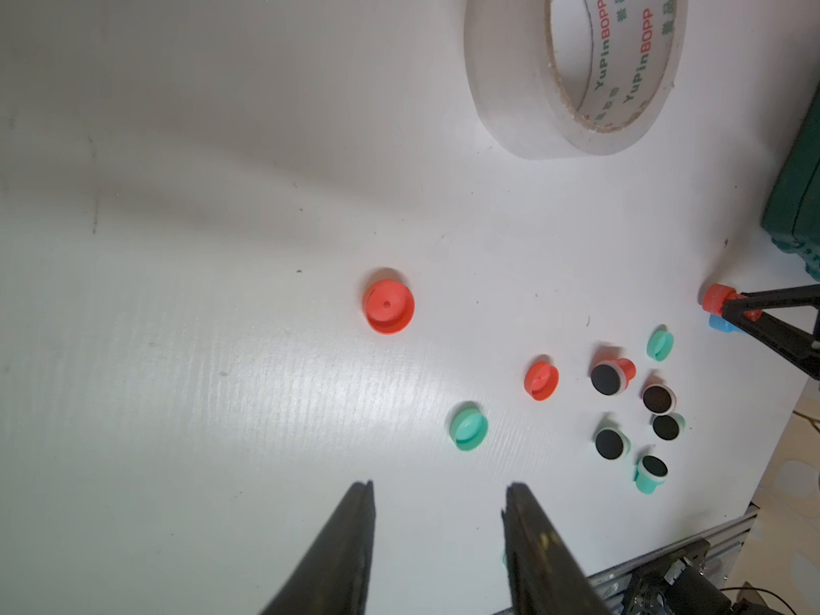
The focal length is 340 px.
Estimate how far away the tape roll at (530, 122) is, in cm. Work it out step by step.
True span ~ 10.1 cm
Edges: (468, 79), (674, 79)
Span in pixels = 674 - 468 = 206 px
Distance from the camera = focal length * true span / span in pixels = 340 * 10.1 / 206 = 16.7 cm
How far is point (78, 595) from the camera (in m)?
0.152
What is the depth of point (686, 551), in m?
0.492
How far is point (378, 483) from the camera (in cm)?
21.1
